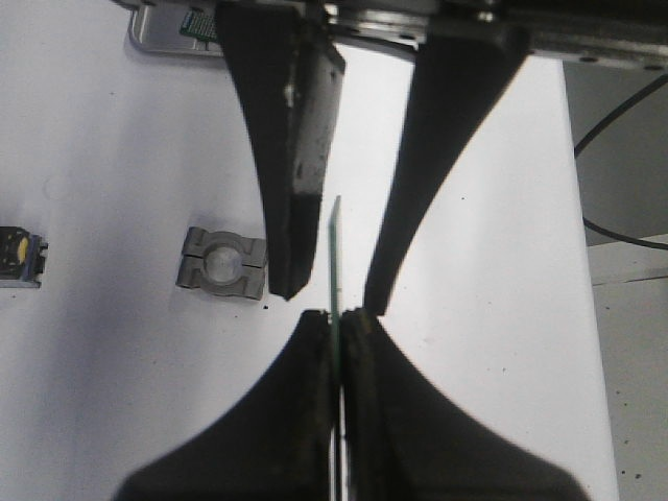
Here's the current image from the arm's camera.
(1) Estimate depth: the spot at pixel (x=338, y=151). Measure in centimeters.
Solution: 36.0 cm
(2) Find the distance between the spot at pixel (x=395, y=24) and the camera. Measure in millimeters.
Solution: 111 mm
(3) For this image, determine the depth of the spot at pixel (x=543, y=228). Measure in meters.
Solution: 0.347 m
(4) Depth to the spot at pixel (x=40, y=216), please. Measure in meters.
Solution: 0.335 m
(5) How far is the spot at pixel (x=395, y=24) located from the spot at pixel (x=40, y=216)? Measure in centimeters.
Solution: 30.5 cm
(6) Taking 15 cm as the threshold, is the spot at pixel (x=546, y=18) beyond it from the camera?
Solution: no
